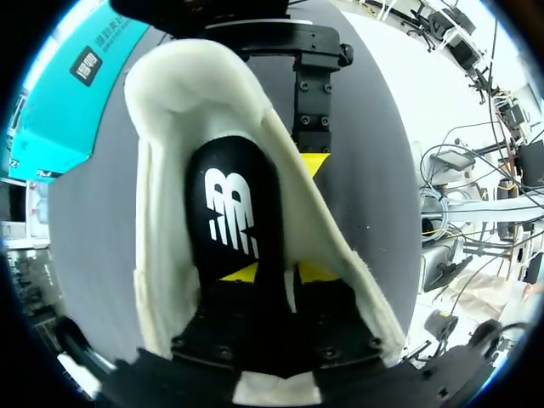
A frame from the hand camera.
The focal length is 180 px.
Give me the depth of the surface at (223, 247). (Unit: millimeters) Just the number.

106

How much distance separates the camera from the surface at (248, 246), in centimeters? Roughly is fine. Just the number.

11

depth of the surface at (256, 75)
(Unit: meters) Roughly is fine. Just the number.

0.16

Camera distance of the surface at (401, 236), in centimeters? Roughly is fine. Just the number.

15

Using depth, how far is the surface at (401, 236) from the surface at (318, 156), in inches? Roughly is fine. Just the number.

5

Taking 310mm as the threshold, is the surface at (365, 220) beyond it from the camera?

No.

